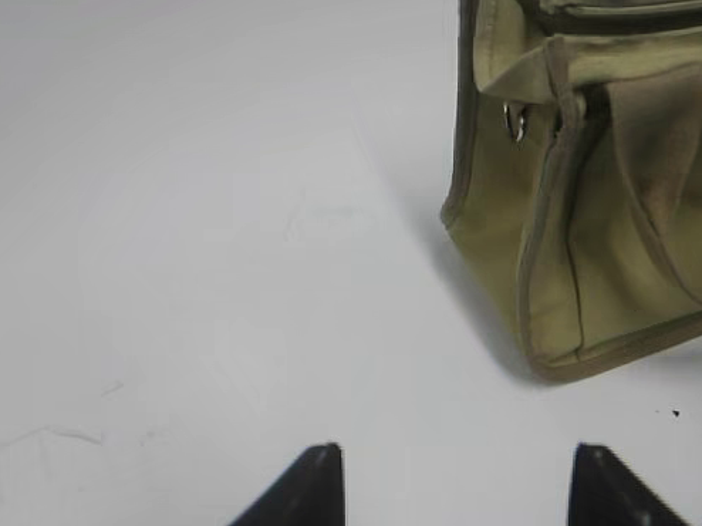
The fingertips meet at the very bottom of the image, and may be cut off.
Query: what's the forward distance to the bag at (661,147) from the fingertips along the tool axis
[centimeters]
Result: 19.5
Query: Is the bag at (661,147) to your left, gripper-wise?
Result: No
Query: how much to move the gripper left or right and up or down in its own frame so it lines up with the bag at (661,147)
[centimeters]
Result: 8.6 to the right, 3.5 up
